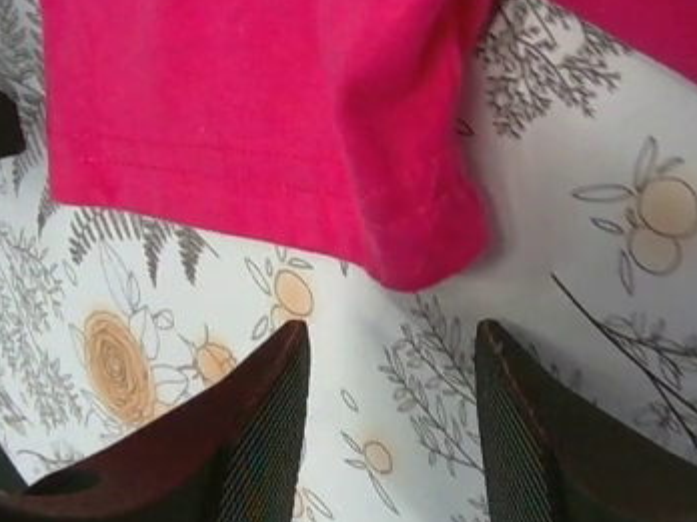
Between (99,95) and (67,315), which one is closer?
(99,95)

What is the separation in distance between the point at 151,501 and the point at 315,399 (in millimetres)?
126

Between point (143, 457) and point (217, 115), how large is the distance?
115 mm

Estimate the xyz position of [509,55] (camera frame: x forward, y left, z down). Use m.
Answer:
(0.132, -0.028, -0.035)

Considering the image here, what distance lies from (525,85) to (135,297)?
150mm

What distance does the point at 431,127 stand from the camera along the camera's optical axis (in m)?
0.128

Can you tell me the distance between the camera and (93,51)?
0.217 metres

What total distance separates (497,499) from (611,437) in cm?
2.9

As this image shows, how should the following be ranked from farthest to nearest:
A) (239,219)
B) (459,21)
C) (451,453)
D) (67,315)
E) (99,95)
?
(67,315) > (99,95) > (239,219) > (451,453) > (459,21)

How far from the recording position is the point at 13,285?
300mm

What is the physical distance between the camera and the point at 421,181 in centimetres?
13.0

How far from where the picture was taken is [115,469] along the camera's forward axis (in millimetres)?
82

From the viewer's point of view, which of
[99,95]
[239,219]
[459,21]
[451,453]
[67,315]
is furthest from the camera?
[67,315]

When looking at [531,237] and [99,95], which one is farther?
[99,95]

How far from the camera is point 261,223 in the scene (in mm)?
184

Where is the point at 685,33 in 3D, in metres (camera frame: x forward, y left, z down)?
(0.105, -0.047, -0.032)

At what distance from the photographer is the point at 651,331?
5.00 inches

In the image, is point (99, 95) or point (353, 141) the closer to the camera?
point (353, 141)

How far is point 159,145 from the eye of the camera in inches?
8.09

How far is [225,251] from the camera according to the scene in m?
0.203

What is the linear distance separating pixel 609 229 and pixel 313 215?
6.6 centimetres

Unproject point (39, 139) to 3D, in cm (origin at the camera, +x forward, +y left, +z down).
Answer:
(25.6, 9.9, -3.9)

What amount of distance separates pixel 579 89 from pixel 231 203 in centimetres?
9.4
